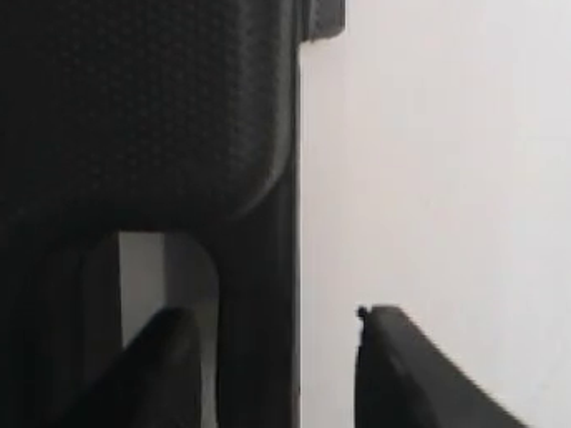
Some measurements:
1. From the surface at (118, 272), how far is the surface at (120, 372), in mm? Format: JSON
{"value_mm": 89}
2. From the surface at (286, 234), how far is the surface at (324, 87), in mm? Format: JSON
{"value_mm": 58}
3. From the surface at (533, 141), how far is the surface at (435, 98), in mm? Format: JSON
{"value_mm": 22}
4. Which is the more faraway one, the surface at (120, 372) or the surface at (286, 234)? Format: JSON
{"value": "surface at (286, 234)"}
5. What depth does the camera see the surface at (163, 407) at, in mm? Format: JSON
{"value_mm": 90}
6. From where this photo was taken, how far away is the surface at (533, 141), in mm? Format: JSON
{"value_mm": 172}
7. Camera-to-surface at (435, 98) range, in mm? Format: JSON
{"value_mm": 171}
